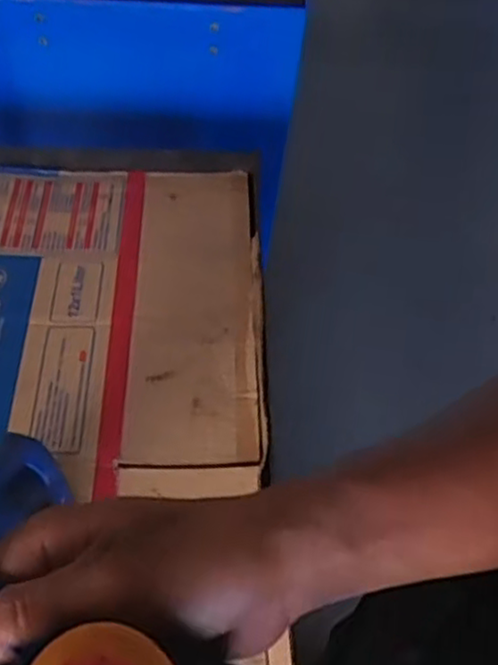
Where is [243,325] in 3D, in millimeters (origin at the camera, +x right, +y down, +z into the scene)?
(-7, -8, 751)

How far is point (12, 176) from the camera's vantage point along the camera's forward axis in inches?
33.91

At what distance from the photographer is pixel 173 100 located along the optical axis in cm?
98.4

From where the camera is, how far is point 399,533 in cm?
31.6

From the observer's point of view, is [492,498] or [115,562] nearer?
[115,562]

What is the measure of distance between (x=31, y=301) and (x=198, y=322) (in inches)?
7.43

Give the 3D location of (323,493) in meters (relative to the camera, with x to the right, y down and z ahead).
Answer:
(0.030, 0.067, 0.305)

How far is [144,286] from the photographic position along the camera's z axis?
78.2cm

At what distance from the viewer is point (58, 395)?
2.298ft

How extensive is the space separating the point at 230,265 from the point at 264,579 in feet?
1.834

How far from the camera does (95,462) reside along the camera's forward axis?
66.6 centimetres

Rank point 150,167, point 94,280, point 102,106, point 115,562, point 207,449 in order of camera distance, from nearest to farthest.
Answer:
point 115,562 < point 207,449 < point 94,280 < point 150,167 < point 102,106

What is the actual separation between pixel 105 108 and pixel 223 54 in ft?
0.670

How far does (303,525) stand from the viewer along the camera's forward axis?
0.293 m

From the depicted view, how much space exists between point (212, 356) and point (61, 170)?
0.347m

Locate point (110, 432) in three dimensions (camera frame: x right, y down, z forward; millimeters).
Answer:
(-137, 97, 683)

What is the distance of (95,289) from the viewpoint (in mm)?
772

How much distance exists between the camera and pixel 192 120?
1015 millimetres

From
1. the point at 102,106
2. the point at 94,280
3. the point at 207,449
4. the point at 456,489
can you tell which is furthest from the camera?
the point at 102,106

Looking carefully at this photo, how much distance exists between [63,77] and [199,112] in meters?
0.202

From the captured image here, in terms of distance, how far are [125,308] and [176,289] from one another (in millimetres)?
63

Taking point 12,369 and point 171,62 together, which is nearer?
point 12,369

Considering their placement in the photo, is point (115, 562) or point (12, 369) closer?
point (115, 562)
